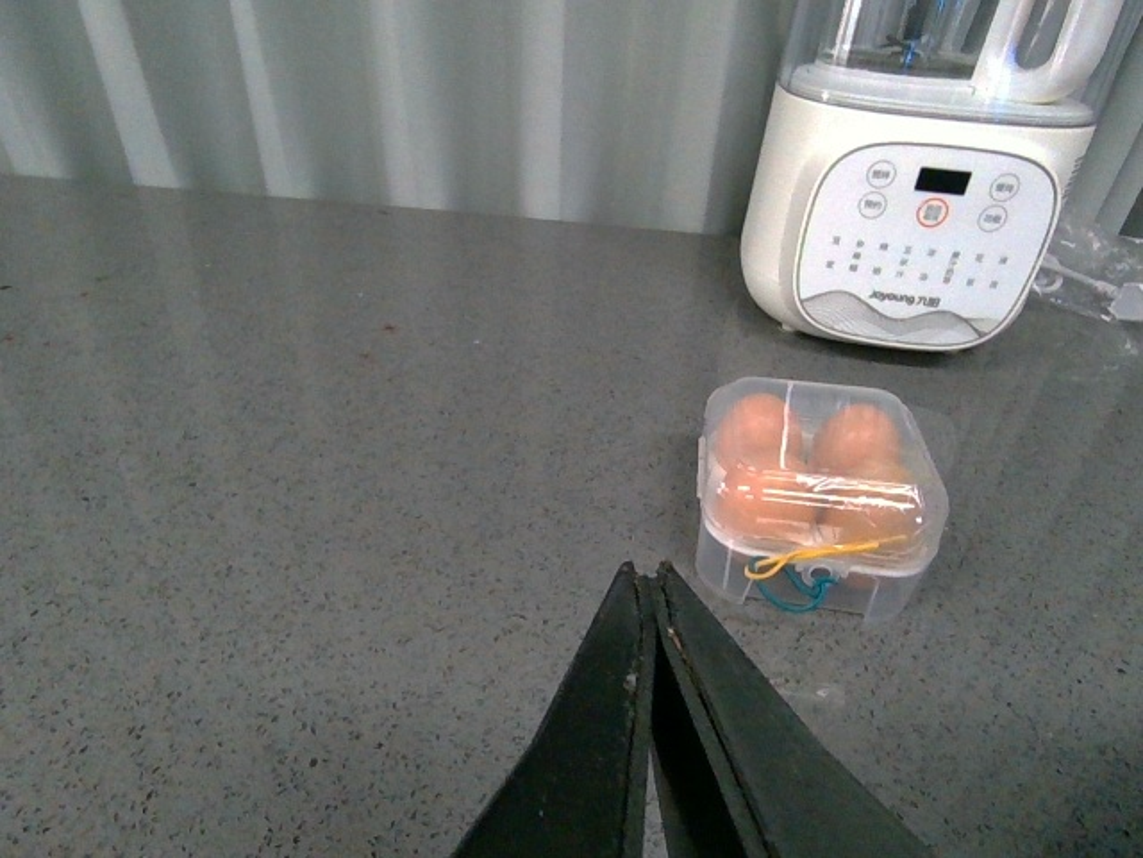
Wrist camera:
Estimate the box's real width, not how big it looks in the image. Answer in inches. 4.0
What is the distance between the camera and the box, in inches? 11.5
